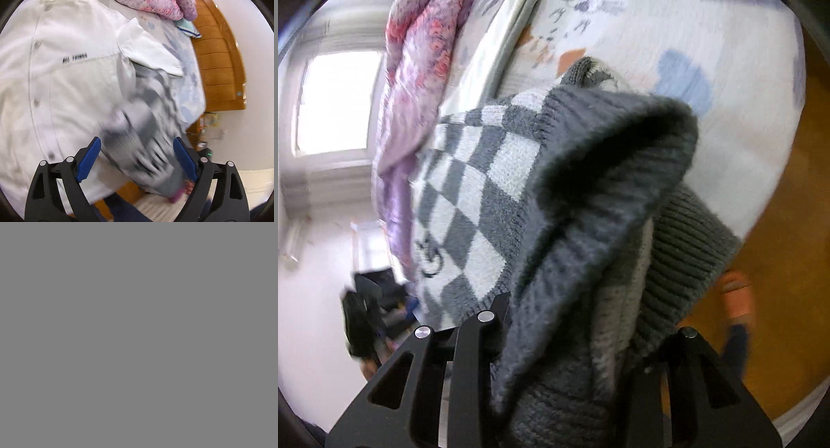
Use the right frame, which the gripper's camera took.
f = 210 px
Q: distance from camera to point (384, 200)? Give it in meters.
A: That's 1.033 m.
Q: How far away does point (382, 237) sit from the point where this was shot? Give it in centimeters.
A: Close to 212.8 cm.
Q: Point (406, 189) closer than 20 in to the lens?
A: no
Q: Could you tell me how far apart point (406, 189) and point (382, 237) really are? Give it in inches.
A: Somewhere around 83.8 in.
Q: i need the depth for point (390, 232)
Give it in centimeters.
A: Roughly 95.6 cm from the viewpoint.
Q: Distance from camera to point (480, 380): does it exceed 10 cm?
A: no
